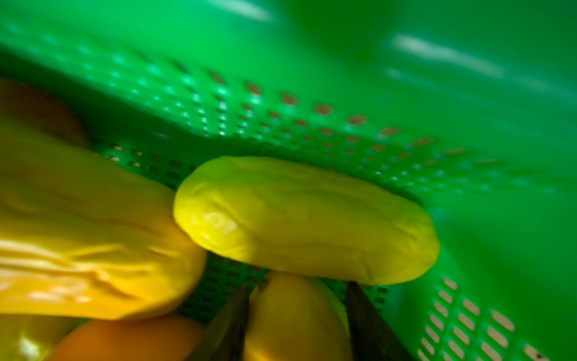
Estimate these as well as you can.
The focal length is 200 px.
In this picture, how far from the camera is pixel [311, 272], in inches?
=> Estimated at 3.5 in.
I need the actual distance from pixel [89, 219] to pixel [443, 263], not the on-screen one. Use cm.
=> My estimate is 16.6 cm.
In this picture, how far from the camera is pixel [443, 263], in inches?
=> Depth: 4.4 in.
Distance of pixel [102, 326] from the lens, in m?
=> 0.088 m or so.
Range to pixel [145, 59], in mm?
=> Around 54 mm.
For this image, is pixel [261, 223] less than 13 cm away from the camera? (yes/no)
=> Yes
